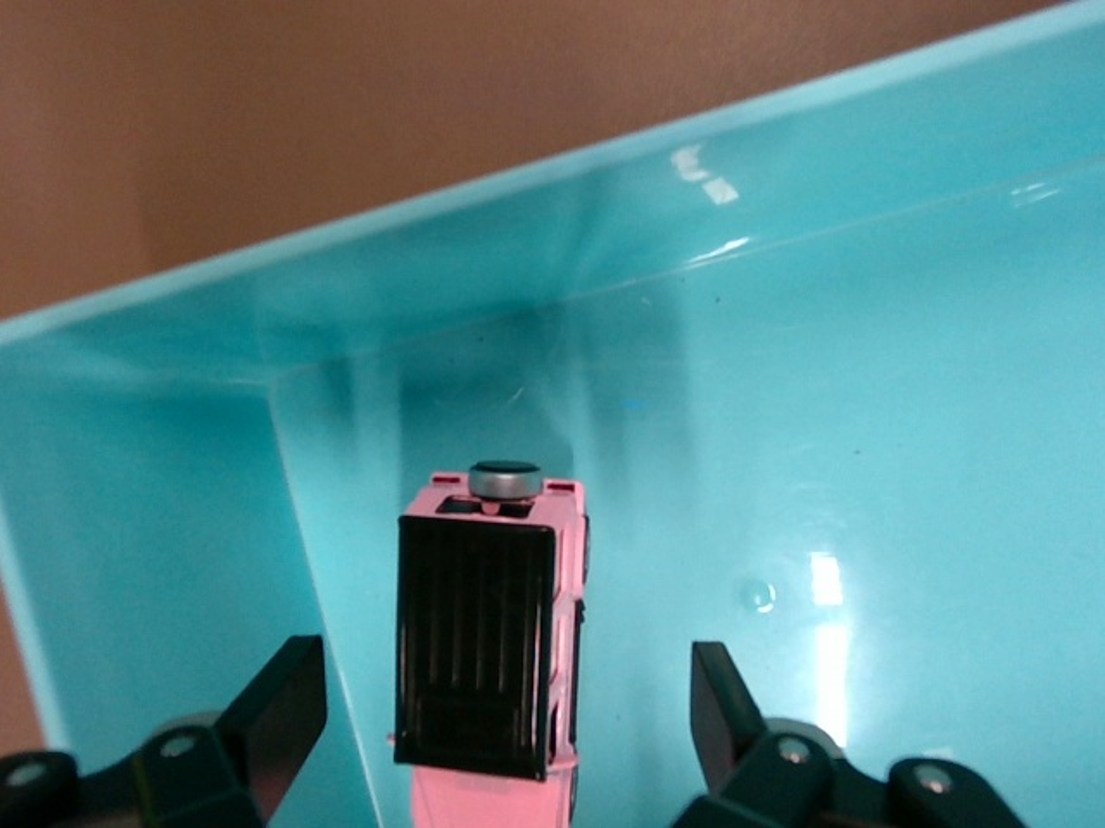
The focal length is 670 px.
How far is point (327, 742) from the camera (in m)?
0.226
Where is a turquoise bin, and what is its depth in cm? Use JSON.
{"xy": [796, 319], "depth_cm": 21.0}
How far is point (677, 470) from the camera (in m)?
0.218
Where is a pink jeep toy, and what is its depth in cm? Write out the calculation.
Location: (492, 535)
Opposite edges: (397, 643), (577, 646)
Size in pixels = √((577 - 397)² + (646 - 643)²) = 180 px
Real size ≈ 5.0 cm
Distance = focal length · real size / size in pixels = 670 · 5.0 / 180 = 18.6 cm
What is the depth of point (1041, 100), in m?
0.149
